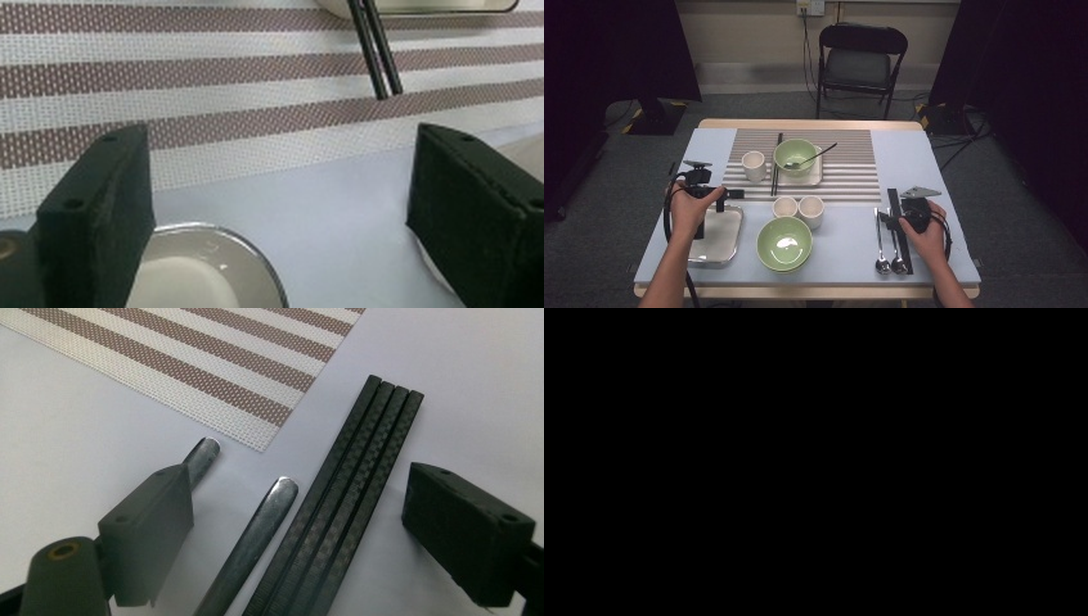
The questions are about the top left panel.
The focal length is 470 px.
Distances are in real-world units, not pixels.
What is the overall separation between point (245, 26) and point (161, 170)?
0.07 meters

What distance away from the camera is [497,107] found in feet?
0.88

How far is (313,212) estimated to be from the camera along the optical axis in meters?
0.19

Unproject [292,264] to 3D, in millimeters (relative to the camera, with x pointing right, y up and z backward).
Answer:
(7, -41, -178)

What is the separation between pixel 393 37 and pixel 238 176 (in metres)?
0.12

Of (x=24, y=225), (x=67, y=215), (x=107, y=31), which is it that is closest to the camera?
(x=67, y=215)

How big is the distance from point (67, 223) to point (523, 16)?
0.32m

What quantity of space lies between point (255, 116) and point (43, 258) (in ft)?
0.41

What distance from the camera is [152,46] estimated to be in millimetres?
170

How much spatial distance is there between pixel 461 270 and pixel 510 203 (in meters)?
0.02

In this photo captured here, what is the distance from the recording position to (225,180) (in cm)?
17.2

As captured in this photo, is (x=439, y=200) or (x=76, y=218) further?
(x=439, y=200)

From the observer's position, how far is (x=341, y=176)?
20.0 centimetres

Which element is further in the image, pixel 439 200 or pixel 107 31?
pixel 107 31

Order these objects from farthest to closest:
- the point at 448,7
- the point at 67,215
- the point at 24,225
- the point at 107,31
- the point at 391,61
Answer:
the point at 448,7 → the point at 391,61 → the point at 107,31 → the point at 24,225 → the point at 67,215

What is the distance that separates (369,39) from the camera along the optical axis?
194 mm

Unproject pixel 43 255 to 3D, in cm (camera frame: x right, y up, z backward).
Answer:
(-3.4, -1.5, -6.8)

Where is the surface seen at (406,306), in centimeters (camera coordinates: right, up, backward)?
(5.5, -6.3, -20.0)

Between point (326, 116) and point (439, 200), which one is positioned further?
point (326, 116)

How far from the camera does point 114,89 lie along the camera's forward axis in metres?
0.16

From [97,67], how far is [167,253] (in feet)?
0.23

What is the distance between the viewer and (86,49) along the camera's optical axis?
0.16 meters

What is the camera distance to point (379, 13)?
0.715 ft
